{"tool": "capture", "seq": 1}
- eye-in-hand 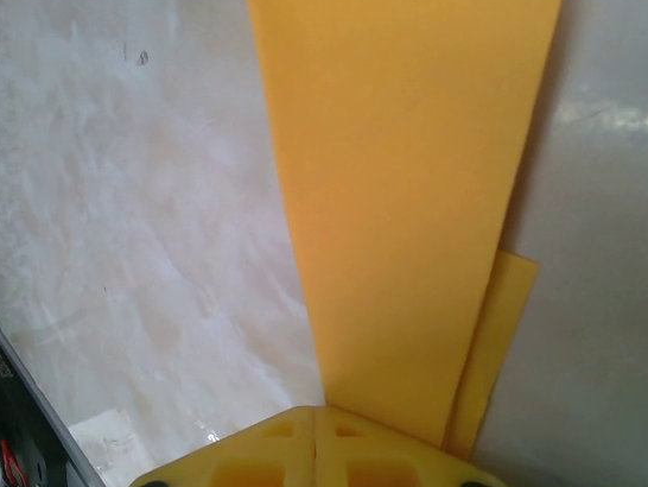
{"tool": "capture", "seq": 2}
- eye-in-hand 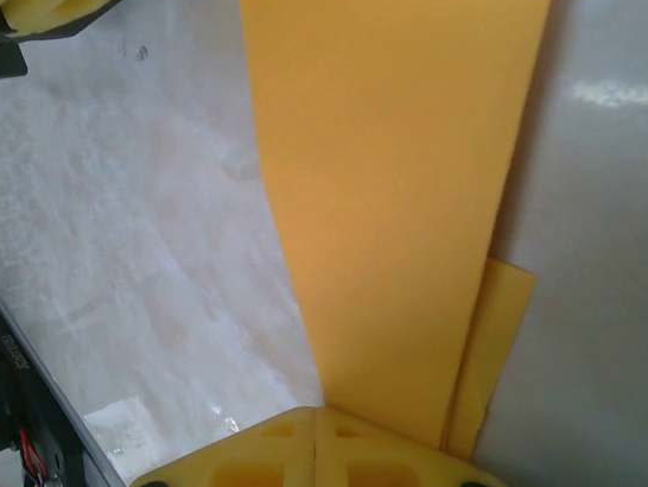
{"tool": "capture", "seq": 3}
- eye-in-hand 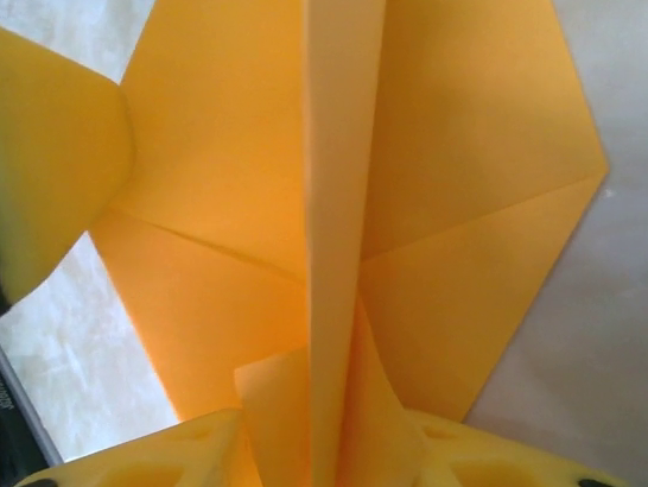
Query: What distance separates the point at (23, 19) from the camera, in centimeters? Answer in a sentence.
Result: The camera's distance to the point at (23, 19) comes out to 24.7 cm.
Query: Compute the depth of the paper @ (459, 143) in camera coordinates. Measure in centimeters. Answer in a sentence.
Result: The z-distance from the camera to the paper @ (459, 143) is 8.4 cm.
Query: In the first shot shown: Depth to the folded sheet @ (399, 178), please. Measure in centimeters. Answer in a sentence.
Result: The estimated depth of the folded sheet @ (399, 178) from the camera is 7.1 cm.
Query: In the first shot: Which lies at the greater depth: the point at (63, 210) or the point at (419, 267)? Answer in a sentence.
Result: Of the point at (63, 210) and the point at (419, 267), the one farther from the camera is the point at (63, 210).
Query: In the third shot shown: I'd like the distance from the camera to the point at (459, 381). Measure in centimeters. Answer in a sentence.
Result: The z-distance from the camera to the point at (459, 381) is 8.6 cm.
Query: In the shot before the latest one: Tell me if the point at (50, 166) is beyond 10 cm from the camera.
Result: Yep.
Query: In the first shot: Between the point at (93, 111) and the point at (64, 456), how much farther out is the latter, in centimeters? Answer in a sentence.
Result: The point at (64, 456) is farther from the camera than the point at (93, 111) by 8.6 cm.
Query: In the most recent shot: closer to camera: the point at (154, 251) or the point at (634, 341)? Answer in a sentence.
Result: Comparing how far the point at (154, 251) and the point at (634, 341) are from the camera, the nearer is the point at (634, 341).
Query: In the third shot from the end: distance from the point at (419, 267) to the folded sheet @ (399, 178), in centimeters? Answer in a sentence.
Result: The estimated distance from the folded sheet @ (399, 178) to the point at (419, 267) is 1.4 cm.
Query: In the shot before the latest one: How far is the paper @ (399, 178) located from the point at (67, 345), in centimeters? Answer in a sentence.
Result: The direct distance between the paper @ (399, 178) and the point at (67, 345) works out to 20.4 cm.
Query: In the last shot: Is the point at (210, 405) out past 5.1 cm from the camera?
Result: Yep.
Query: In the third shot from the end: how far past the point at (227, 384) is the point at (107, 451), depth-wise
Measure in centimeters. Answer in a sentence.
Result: Subtracting the depth of the point at (227, 384) from that of the point at (107, 451) gives 6.9 cm.
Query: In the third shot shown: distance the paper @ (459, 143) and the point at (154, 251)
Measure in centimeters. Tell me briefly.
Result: Straight-line distance, the paper @ (459, 143) to the point at (154, 251): 8.0 cm.
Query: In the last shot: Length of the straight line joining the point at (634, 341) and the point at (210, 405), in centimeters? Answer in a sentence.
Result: The point at (634, 341) and the point at (210, 405) sit about 10.1 cm from each other.
